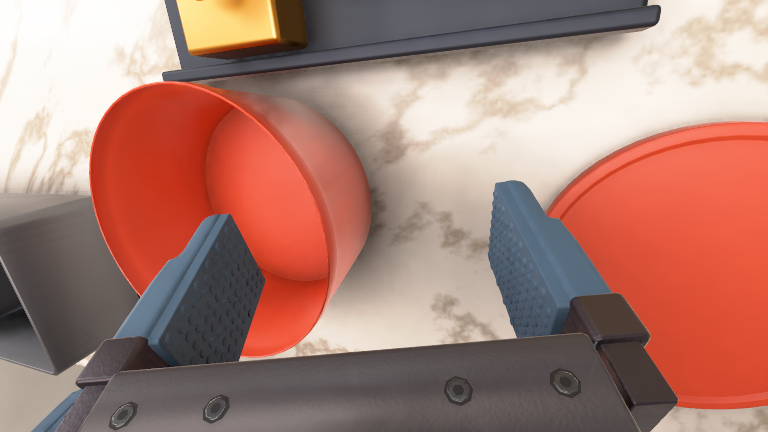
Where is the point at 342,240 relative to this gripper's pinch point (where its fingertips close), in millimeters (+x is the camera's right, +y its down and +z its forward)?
(-13, 4, 29)

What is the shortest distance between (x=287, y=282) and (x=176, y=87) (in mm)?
146

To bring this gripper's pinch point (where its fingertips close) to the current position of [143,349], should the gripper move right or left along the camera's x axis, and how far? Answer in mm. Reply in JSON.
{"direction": "left", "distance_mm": 52}

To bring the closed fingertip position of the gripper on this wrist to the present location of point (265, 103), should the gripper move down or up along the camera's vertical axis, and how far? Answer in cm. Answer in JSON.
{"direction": "up", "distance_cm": 6.1}

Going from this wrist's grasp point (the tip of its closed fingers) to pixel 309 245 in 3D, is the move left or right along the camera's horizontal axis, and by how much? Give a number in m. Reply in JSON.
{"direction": "left", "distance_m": 0.046}

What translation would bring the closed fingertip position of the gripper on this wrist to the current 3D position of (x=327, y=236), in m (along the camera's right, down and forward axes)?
(-0.017, 0.001, 0.011)

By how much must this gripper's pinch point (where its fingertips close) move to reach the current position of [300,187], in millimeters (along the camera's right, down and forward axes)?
(-48, -27, 89)

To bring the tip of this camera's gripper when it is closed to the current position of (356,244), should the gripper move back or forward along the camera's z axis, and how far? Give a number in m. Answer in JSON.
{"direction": "forward", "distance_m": 0.055}

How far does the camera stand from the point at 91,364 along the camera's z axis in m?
0.077

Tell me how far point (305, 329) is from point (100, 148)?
0.141 meters

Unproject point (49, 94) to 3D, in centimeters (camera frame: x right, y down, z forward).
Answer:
(-26.9, -9.8, 27.0)

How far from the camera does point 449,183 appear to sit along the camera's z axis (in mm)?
190

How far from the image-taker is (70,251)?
0.269 metres

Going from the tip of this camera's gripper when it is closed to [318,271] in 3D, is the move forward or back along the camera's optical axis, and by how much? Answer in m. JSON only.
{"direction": "forward", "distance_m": 0.108}

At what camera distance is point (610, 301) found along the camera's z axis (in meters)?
0.072

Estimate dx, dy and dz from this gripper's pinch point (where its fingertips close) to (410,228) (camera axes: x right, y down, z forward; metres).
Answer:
(0.023, 0.000, 0.076)

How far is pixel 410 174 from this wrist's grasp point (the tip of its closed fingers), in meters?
0.075

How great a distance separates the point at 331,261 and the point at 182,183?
146 millimetres

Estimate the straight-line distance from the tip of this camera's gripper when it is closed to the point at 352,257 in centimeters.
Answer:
5.8

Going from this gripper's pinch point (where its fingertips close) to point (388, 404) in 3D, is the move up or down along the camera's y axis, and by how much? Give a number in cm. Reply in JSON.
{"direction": "down", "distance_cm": 2.4}
